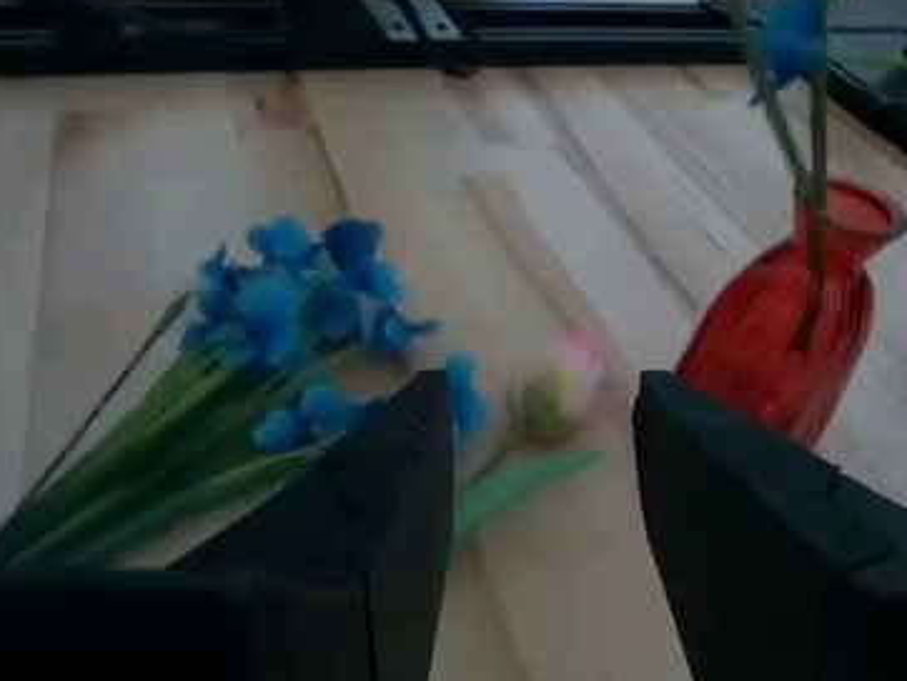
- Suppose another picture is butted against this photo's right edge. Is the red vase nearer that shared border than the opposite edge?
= yes
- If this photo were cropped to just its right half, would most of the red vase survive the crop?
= yes
